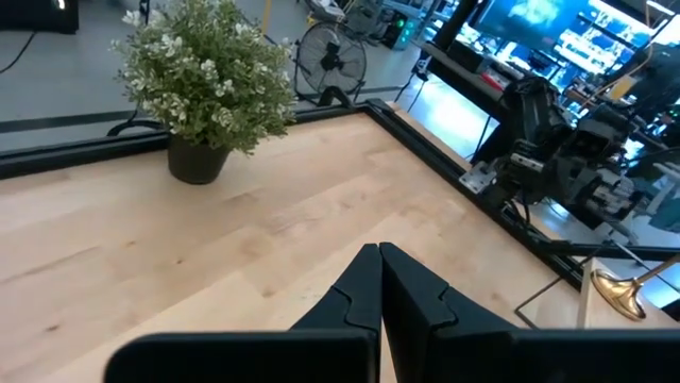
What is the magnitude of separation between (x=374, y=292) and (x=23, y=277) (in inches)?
14.11

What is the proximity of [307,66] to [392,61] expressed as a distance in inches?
89.56

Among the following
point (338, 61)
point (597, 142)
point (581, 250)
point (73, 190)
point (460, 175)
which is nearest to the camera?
point (73, 190)

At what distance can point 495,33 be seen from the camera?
106.4 cm

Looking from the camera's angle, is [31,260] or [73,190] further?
[73,190]

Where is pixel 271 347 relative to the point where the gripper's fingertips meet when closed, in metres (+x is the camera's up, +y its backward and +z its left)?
(0.003, 0.074, 0.017)

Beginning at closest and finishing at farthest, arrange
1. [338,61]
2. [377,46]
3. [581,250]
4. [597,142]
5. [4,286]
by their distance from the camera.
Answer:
[4,286]
[597,142]
[581,250]
[338,61]
[377,46]

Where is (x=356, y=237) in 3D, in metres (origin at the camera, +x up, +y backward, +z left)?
(-0.063, -0.512, -0.020)

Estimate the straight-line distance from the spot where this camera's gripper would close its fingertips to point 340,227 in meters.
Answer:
0.41

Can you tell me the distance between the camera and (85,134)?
1.51 metres

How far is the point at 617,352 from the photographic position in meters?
0.04

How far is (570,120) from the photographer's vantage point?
61.0 cm

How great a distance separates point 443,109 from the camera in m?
3.53

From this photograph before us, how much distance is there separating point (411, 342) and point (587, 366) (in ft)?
0.12

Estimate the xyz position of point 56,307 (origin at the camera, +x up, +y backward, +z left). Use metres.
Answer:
(-0.095, -0.286, 0.240)

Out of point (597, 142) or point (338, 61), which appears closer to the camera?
point (597, 142)

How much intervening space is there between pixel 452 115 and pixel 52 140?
3185 millimetres

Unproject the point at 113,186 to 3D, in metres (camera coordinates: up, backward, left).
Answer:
(0.010, -0.393, 0.265)

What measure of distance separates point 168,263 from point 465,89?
0.97m

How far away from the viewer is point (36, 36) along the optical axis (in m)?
1.84

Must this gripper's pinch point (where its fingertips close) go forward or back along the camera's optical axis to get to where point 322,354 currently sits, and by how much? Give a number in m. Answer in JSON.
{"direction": "back", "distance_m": 0.074}

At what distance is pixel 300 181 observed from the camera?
0.55 meters

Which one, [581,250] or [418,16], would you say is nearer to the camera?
[581,250]

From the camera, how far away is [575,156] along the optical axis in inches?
20.61

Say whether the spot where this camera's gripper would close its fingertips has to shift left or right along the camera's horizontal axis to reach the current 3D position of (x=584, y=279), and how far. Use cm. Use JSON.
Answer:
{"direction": "right", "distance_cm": 29.5}

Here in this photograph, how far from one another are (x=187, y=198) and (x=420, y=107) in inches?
133.10

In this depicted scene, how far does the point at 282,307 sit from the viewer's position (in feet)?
1.24
